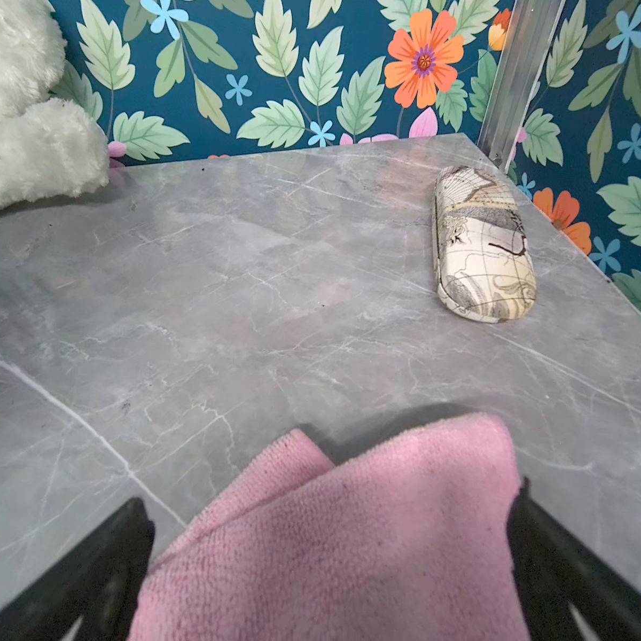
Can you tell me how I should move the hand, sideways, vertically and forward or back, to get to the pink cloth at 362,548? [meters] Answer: 0.017 to the right, 0.041 down and 0.018 forward
